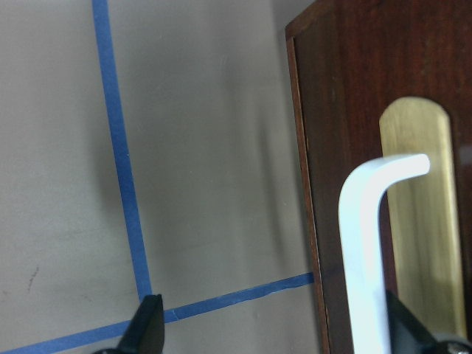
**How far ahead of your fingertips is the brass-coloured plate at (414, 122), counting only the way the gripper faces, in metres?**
0.007 m

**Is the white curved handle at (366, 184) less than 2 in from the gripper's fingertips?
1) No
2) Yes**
1

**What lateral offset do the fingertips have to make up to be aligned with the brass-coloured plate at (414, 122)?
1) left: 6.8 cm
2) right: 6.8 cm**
2

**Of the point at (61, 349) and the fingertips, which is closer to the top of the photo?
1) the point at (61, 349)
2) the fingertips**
2

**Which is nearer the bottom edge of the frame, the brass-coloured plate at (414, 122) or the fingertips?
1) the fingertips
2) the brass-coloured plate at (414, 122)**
1

